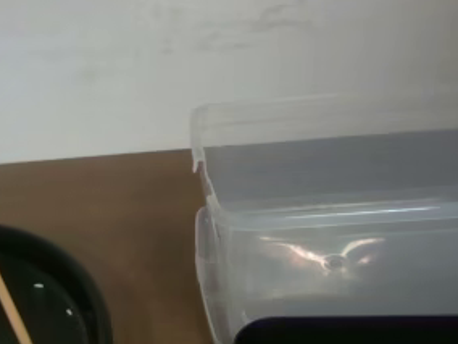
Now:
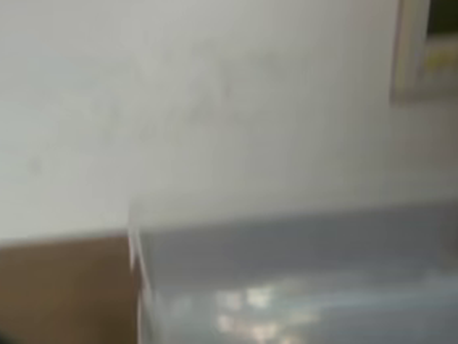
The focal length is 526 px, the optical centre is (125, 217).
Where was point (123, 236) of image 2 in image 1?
[179, 153]
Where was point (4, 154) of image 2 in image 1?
[57, 64]
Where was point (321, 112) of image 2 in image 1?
[405, 17]
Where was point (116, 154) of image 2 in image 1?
[175, 64]
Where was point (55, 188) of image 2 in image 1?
[110, 101]
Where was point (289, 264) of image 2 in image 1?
[360, 181]
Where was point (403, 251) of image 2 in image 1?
out of view
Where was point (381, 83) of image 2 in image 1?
out of view
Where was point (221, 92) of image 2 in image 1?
out of view
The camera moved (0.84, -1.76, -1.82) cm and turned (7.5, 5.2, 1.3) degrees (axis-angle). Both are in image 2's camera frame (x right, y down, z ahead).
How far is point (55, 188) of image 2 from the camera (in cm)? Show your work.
Same point in image 1: (110, 101)
Lens distortion: small
Without the rotation = (110, 101) rotated by (-7.5, -5.2, -1.3) degrees = (61, 172)
Parallax in y = 172 - 188 = -16 px
Pixels from centre = 172 - 217 = -45 px
Depth = (focal length * move down - pixels from centre * move ahead) / parallax = (526 * (-1.76) - (-45) * (-1.82)) / (-16) = (-925.76 - 81.9) / (-16) = -1007.66 / (-16) = 63.0 cm
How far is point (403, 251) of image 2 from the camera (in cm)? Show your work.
Same point in image 1: out of view, so can't triangulate
Depth ~ 47.4 cm
